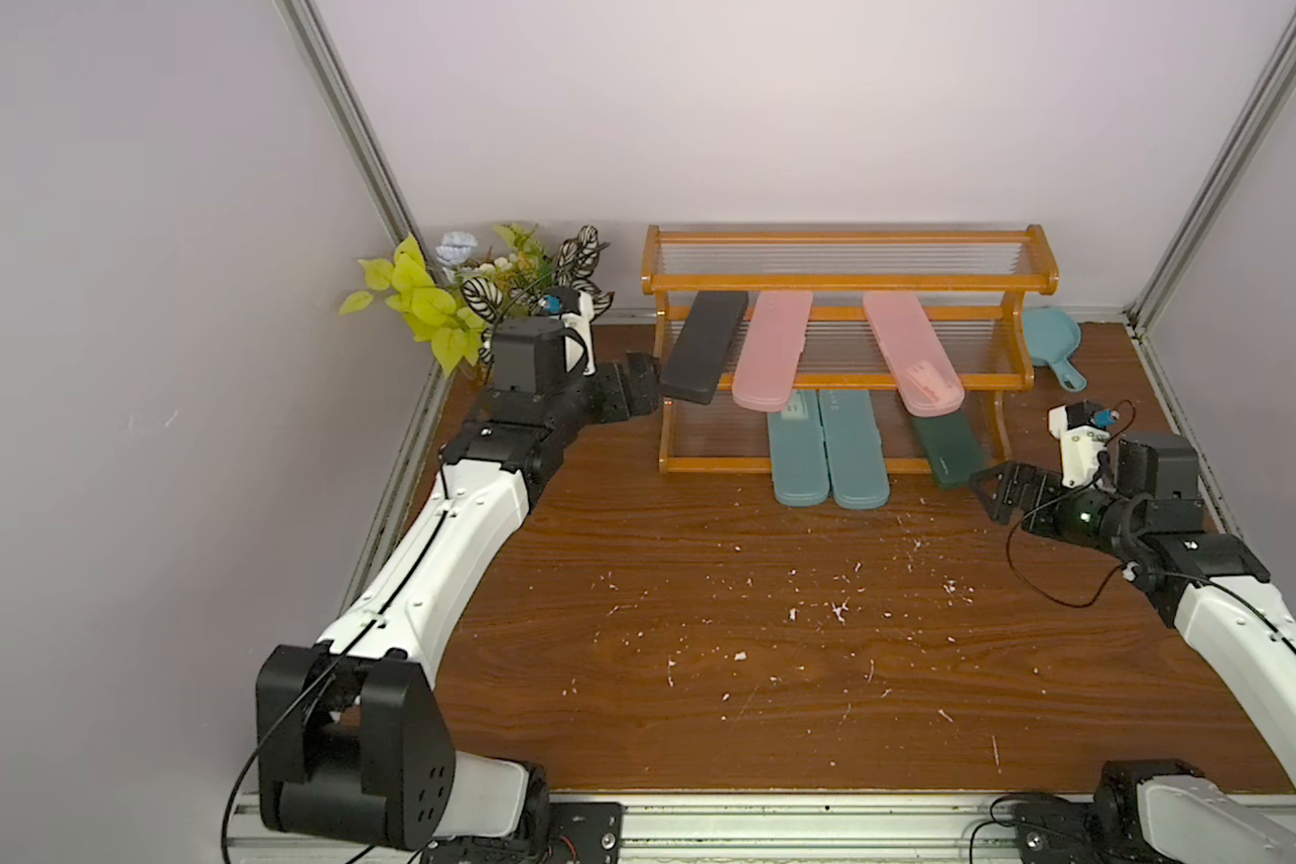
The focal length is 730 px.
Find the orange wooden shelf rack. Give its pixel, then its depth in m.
(907, 347), 0.960 m
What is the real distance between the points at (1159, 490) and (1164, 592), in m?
0.086
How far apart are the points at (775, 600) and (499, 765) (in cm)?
38.3
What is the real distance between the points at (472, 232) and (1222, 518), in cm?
111.9
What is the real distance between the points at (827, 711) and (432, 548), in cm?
52.3
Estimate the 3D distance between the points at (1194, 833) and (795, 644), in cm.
42.9
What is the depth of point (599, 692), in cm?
85.6
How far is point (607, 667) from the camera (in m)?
0.874
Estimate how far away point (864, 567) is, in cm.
95.0
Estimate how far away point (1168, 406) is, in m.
1.172
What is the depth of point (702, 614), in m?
0.913
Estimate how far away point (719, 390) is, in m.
0.936
